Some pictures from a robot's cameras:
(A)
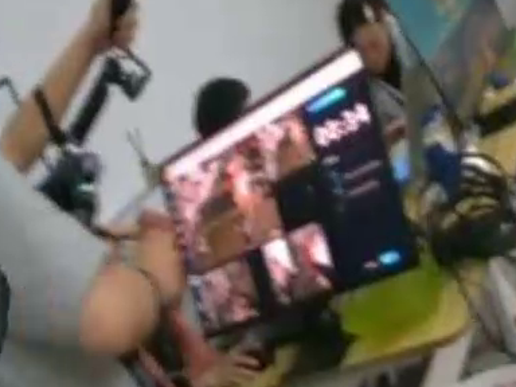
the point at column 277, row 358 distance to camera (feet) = 4.8
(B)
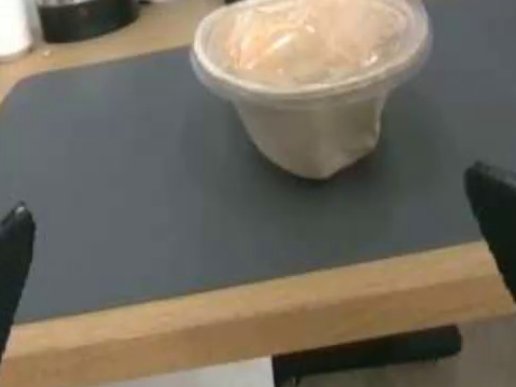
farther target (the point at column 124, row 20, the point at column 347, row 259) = point at column 124, row 20
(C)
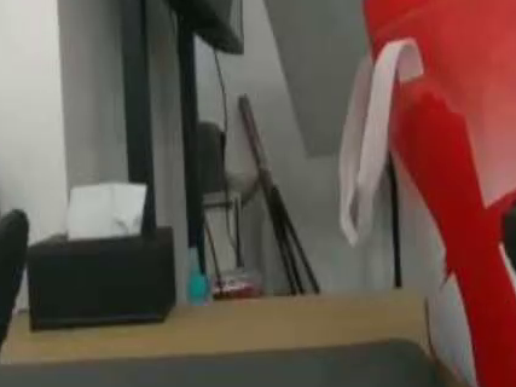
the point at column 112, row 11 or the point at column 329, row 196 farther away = point at column 329, row 196
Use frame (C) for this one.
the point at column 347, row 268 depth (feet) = 11.0
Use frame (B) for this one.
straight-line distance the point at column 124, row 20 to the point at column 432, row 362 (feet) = 3.4
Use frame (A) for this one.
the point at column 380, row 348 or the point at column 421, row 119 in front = point at column 380, row 348
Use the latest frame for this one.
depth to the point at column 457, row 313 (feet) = 1.5
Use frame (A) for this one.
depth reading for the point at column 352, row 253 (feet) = 4.2
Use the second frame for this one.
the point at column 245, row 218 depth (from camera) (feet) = 1.1
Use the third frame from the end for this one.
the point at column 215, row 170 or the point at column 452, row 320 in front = point at column 452, row 320
